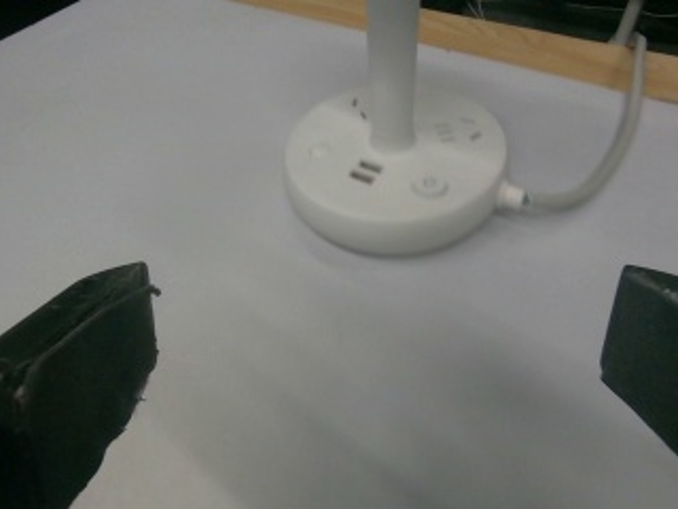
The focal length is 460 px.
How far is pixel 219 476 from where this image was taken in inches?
6.80

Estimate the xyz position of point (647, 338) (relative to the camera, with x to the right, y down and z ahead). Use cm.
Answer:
(5.0, 1.4, 7.6)

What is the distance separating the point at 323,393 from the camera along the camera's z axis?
7.49 inches

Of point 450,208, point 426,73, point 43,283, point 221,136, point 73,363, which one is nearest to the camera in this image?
point 73,363

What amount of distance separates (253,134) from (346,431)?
20.5cm

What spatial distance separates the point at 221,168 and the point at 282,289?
0.344 feet

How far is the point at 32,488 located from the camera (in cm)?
5.6

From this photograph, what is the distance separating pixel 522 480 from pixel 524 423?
0.068 feet

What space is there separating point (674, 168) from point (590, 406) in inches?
6.19

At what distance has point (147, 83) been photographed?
0.361 meters

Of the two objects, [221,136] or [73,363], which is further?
[221,136]

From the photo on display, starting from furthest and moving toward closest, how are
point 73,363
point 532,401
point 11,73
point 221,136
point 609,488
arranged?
point 11,73 → point 221,136 → point 532,401 → point 609,488 → point 73,363

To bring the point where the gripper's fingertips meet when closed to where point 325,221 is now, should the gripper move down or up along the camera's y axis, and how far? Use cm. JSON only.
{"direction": "up", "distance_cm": 2.2}

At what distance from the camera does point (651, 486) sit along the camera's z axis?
159 mm

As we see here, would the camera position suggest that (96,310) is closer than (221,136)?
Yes

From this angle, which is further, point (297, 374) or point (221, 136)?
point (221, 136)

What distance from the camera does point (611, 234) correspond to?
0.230 metres

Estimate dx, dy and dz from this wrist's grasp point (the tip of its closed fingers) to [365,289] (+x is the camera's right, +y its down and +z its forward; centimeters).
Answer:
(0.6, 1.0, 10.9)

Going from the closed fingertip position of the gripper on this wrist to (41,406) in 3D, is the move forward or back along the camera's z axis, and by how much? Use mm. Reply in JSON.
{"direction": "back", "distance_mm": 56}

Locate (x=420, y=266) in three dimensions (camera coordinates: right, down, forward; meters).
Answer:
(0.040, 0.006, 0.227)

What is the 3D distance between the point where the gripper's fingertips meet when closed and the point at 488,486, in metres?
0.102

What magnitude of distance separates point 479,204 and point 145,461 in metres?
0.180

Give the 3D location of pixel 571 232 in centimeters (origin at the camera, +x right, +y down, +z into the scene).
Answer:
(11.6, -1.1, 23.2)

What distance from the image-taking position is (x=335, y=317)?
0.697 feet

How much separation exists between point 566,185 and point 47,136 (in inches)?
13.68

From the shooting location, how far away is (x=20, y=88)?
376 mm

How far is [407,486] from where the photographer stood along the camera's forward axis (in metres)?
0.166
